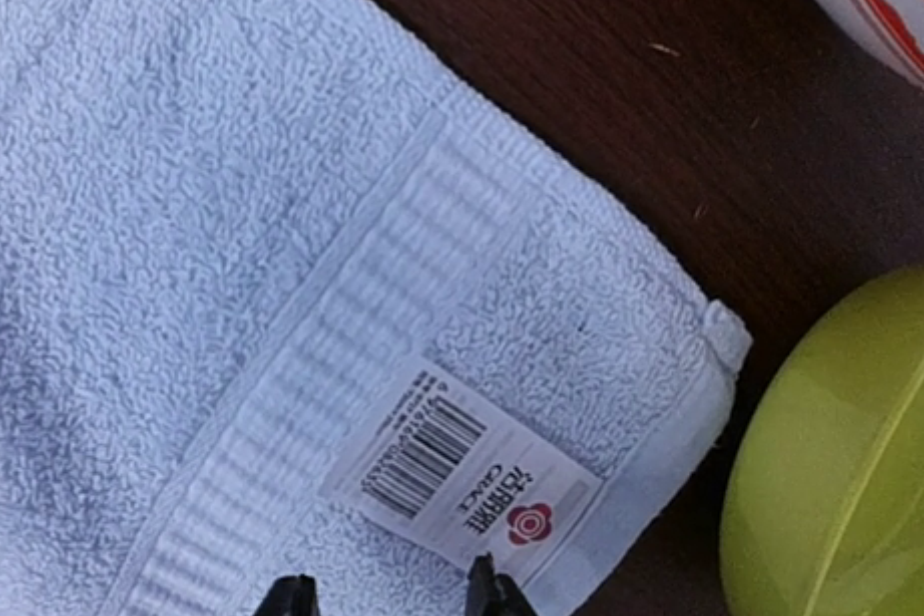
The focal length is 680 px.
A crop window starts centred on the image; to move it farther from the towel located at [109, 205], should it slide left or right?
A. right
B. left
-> A. right
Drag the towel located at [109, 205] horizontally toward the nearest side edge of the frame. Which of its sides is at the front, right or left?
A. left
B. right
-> A. left
